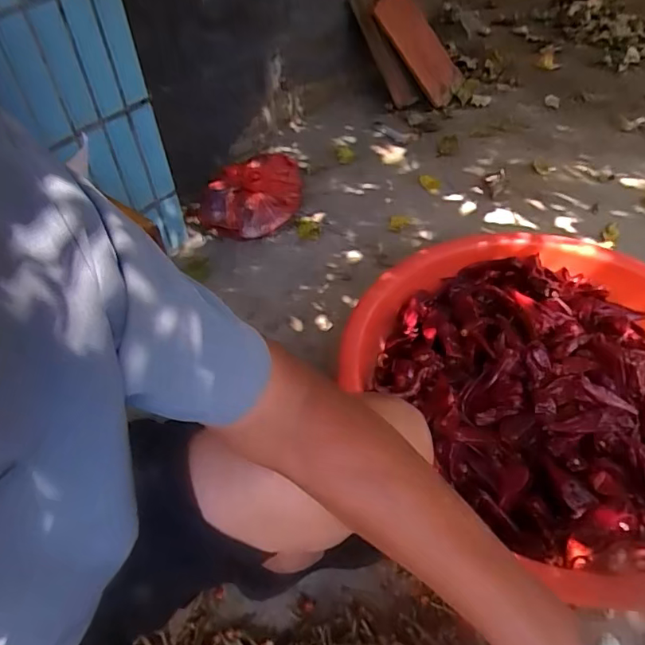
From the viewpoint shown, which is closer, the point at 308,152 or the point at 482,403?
the point at 482,403

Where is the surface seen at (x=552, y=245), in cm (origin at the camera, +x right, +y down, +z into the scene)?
(39.6, -13.2, 90.0)

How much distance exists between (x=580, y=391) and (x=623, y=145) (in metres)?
1.018

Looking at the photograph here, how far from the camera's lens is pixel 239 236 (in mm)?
1241

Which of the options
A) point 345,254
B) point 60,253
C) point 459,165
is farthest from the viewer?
point 459,165

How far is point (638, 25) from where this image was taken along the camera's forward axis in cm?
171.0

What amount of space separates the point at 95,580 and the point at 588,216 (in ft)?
4.116

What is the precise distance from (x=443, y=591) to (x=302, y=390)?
0.455ft

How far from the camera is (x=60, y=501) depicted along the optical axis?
0.300m

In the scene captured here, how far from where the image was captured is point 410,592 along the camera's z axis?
29.46 inches

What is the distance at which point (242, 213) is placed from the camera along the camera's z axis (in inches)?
48.34

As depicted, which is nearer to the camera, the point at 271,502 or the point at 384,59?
the point at 271,502

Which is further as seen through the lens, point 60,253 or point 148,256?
point 148,256

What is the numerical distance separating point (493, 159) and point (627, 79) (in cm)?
55.6

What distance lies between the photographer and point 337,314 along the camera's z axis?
1112mm

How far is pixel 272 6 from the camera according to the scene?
48.28 inches

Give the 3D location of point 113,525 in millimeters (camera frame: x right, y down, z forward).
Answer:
(-138, 134, 346)

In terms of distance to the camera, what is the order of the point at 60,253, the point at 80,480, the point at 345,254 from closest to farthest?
the point at 60,253 → the point at 80,480 → the point at 345,254

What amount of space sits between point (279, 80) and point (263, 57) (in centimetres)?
11.2

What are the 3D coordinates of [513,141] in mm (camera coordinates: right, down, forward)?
(525, -499, 1439)

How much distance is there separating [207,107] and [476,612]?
1.209 metres

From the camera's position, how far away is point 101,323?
9.59 inches

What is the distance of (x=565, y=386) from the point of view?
0.713m
